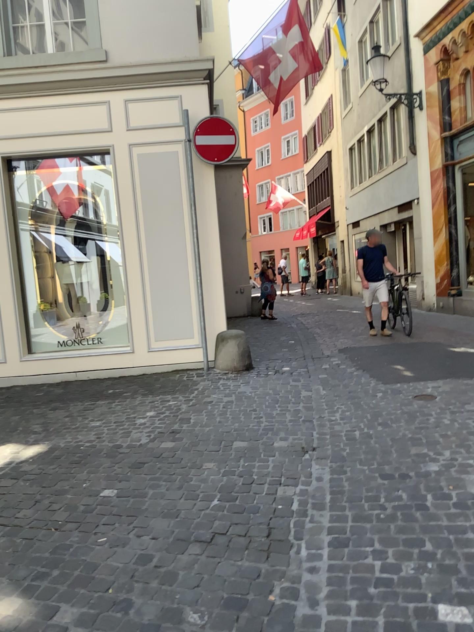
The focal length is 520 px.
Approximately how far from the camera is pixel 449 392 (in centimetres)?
450

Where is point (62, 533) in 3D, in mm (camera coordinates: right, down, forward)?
(-913, 1135, 2707)

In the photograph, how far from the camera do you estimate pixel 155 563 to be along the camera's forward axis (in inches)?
94.3

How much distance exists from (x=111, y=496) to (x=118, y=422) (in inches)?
54.5

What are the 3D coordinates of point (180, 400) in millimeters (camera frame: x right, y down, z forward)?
(-552, 820, 4992)

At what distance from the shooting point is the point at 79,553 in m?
2.51

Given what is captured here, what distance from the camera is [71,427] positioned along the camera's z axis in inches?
174

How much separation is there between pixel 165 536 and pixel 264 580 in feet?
2.04

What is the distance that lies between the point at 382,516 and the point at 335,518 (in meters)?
0.24

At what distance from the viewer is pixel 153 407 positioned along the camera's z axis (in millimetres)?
4809

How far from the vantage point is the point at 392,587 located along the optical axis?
2107mm

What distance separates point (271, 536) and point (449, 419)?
1936mm

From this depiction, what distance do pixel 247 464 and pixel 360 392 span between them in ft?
5.98

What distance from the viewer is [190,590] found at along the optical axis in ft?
7.19

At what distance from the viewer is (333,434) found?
153 inches

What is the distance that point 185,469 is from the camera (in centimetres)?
343

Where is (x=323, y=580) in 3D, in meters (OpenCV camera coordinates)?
(0.36, 1.12, 2.20)
